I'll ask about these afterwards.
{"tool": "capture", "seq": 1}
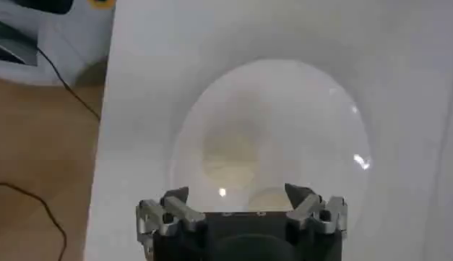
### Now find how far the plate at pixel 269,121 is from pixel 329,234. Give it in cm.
24.0

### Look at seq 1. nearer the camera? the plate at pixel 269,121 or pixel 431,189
plate at pixel 269,121

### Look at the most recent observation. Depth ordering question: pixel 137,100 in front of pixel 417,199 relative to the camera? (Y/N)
Y

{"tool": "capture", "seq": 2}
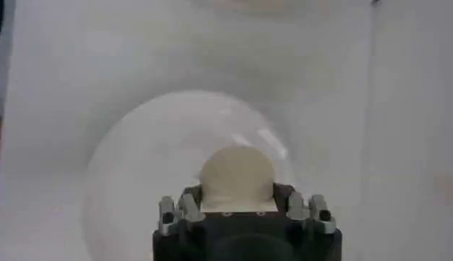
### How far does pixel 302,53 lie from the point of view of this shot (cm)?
42.1

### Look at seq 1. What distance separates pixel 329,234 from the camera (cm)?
12.4

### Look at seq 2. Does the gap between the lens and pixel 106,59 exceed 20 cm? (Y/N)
Y

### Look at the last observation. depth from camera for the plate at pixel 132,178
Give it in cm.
32.1

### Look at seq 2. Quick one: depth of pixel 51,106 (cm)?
29.9

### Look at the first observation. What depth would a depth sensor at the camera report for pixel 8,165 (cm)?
89.9

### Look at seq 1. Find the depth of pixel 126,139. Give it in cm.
31.5

